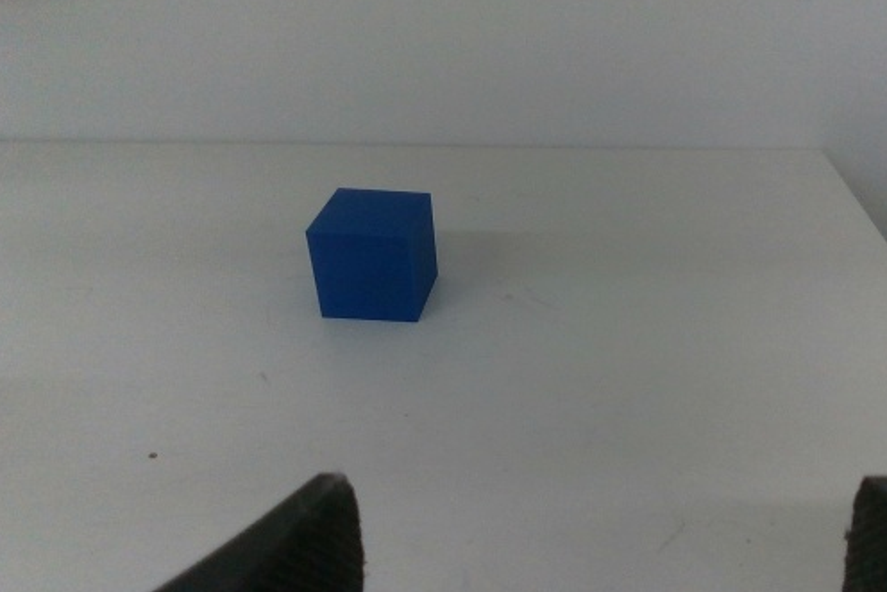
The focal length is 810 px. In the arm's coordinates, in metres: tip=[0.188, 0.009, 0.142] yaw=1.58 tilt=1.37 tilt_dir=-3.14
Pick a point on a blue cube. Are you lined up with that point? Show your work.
Blue cube: pixel (372, 226)
Where the gripper would land, going straight down: below the picture
Offset right in the picture ~ -0.100 m
Offset up in the picture ~ 0.282 m
Picture right, in the arm's axes = (cos(yaw), sin(yaw)) = (cos(1.58), sin(1.58)) = (-0.009, 1.000)
Picture up, in the arm's axes = (-sin(yaw), cos(yaw)) = (-1.000, -0.009)
Move = offset right * picture right + offset up * picture up = -0.100 * (-0.009, 1.000) + 0.282 * (-1.000, -0.009) = (-0.281, -0.103) m
Goal = tip + move = (0.188, 0.009) + (-0.281, -0.103) = (-0.093, -0.094) m
Distance to move = sqrt((-0.281)**2 + (-0.103)**2) = 0.299 m
Lined up (within 0.02 m)? 0.299 >= 0.02, so no
